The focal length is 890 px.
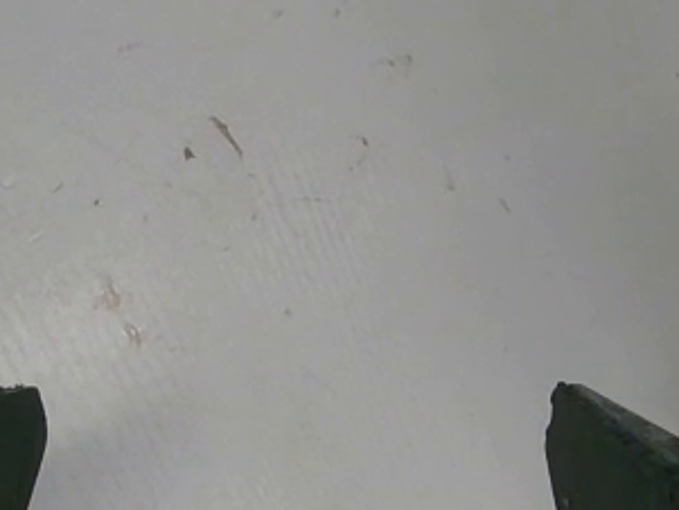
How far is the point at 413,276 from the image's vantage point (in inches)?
12.75

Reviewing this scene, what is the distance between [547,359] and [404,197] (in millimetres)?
92

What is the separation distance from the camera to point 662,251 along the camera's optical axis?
1.375 feet

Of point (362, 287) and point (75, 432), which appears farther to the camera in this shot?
point (362, 287)

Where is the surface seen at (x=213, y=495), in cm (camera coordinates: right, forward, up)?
(-3.8, 26.1, -7.2)

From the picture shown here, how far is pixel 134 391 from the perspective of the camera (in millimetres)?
251

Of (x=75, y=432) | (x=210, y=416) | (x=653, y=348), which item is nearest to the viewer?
(x=75, y=432)

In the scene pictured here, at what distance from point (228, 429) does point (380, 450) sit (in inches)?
2.35

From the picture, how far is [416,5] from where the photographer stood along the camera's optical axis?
34.8 centimetres

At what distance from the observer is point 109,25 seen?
26.7 centimetres

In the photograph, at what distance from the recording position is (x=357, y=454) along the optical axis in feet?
0.97

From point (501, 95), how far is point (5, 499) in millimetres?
283

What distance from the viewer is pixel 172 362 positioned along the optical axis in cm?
26.0

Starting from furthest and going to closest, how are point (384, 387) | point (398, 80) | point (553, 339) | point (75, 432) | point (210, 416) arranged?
point (553, 339), point (398, 80), point (384, 387), point (210, 416), point (75, 432)

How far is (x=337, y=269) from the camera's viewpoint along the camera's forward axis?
0.30m

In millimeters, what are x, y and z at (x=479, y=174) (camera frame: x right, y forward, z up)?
(54, 353, 31)

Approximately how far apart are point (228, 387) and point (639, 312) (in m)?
0.21

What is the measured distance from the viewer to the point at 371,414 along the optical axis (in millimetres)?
301

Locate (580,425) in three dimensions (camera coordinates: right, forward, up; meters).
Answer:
(0.036, 0.134, -0.026)

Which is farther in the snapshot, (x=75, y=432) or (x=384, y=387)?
(x=384, y=387)

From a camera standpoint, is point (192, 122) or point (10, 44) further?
point (192, 122)

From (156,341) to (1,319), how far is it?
46 mm

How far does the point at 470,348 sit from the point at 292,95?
11.4 cm
